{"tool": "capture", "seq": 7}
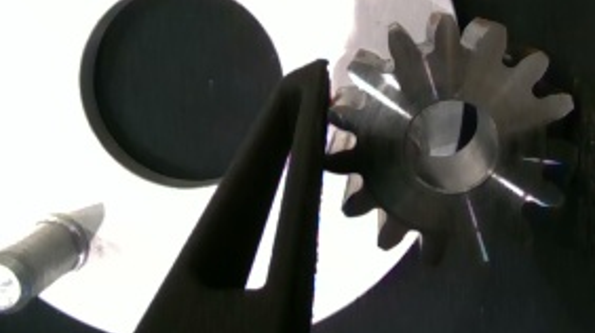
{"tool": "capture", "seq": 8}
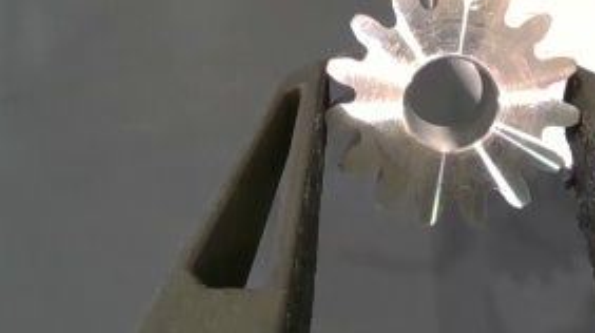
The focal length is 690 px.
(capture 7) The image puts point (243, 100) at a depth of 6.8 in.
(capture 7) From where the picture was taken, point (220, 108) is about 6.9 in away.
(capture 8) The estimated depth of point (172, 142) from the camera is 8.6 in.
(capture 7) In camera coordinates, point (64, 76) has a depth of 6.8 in.
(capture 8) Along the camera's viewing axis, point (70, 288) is 9.1 in out.
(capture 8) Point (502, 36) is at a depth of 4.1 in.
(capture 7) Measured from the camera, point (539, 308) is 7.0 in away.
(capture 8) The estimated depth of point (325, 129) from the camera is 4.5 in.
